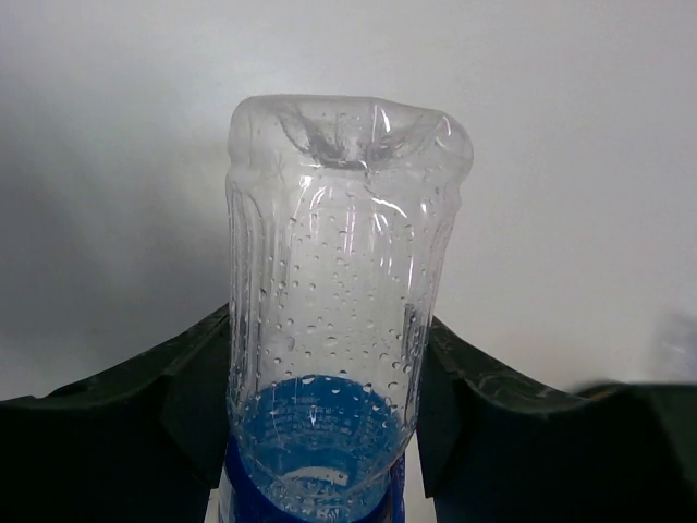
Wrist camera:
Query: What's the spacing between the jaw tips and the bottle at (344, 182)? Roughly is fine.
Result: 0.05 m
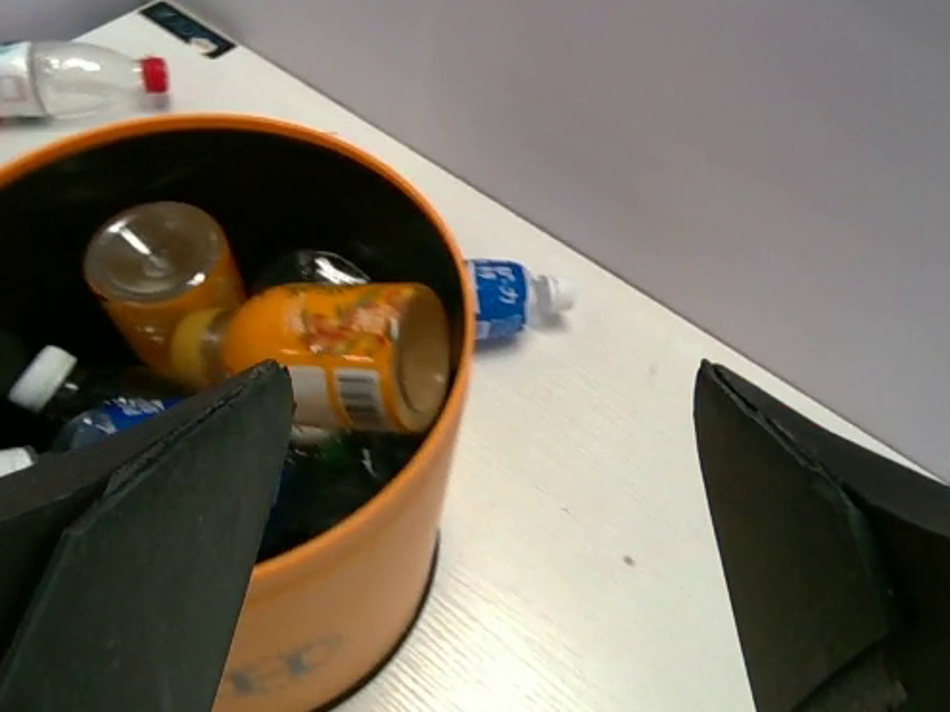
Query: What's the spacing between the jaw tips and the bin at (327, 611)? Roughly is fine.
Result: 0.20 m
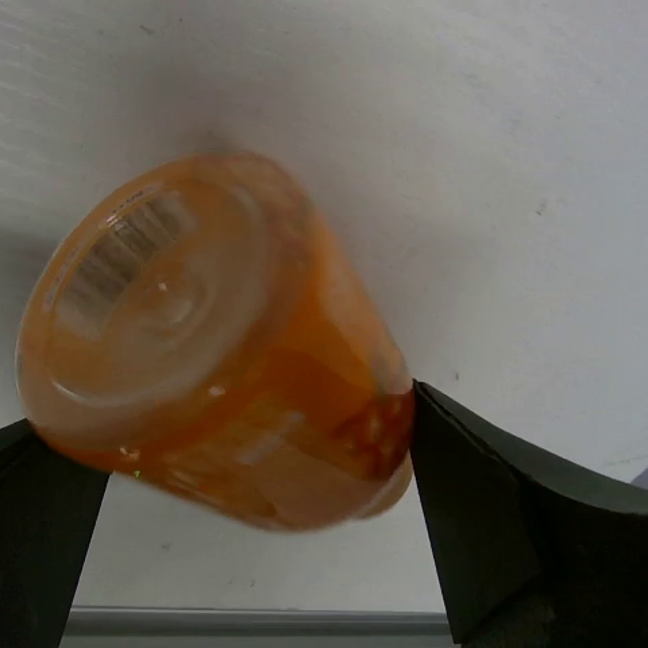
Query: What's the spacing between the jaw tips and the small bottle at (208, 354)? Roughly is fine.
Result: 0.06 m
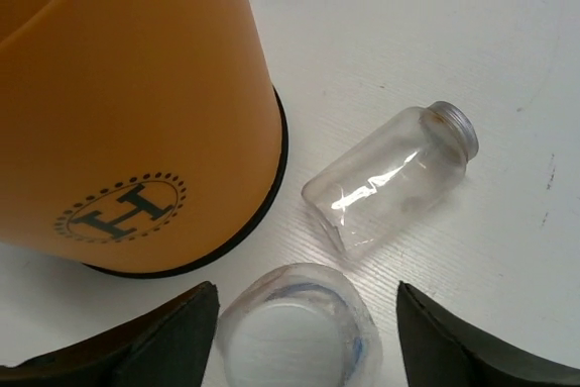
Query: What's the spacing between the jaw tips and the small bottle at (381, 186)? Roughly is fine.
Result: 0.16 m
